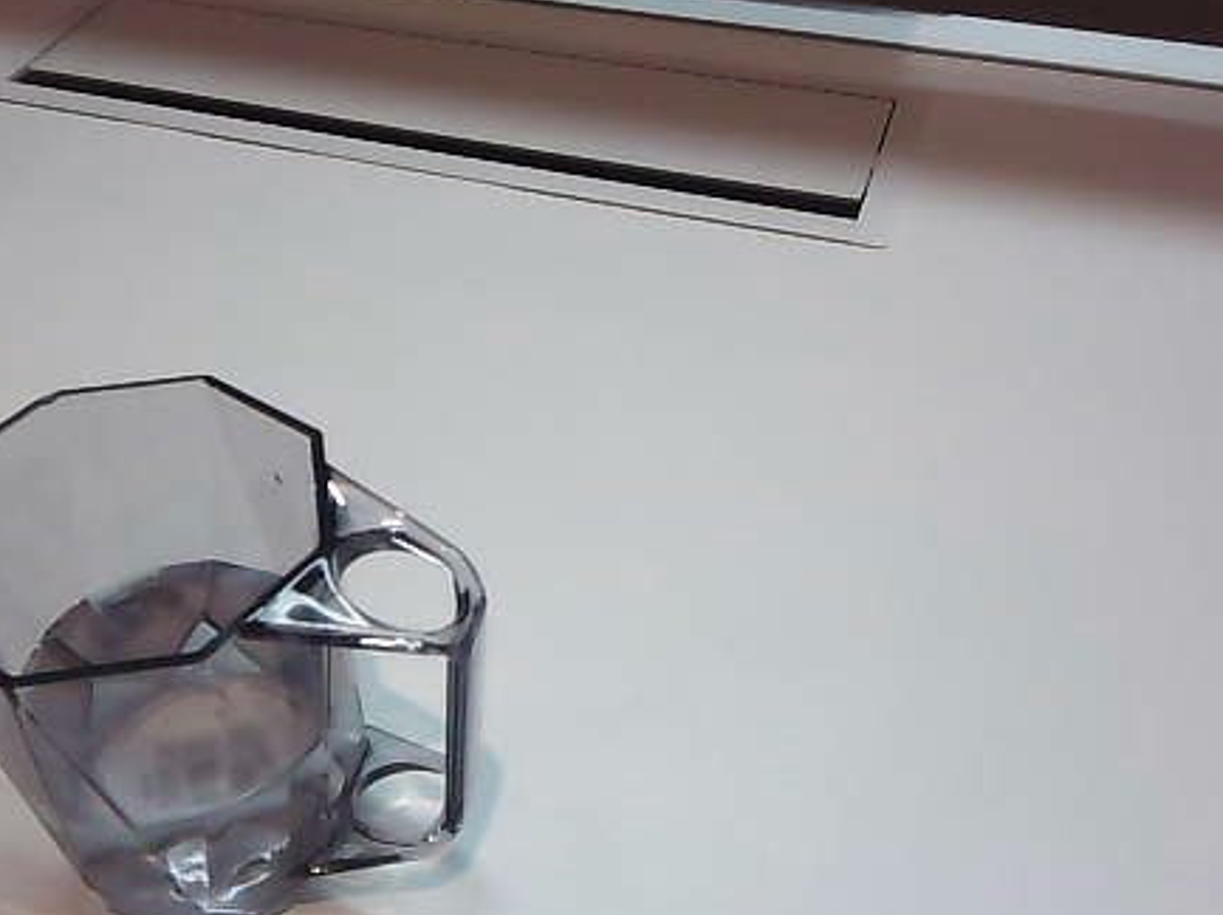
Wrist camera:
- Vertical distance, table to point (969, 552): 0.0 cm
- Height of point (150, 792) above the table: 6.1 cm
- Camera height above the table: 26.6 cm
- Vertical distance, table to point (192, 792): 5.6 cm
